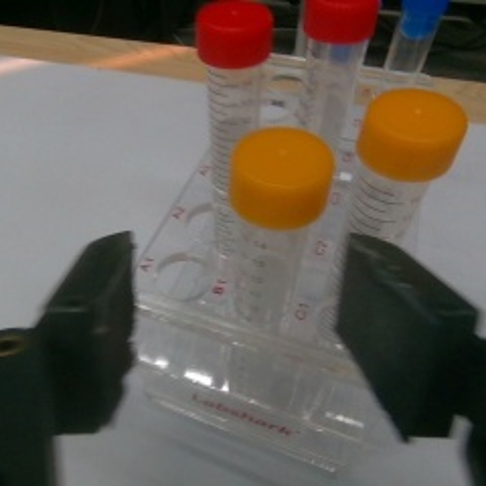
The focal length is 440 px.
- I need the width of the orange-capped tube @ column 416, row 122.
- Roughly 0.018 m
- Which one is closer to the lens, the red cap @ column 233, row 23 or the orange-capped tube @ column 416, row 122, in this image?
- The orange-capped tube
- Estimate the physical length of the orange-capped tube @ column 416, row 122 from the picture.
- Roughly 0.033 m
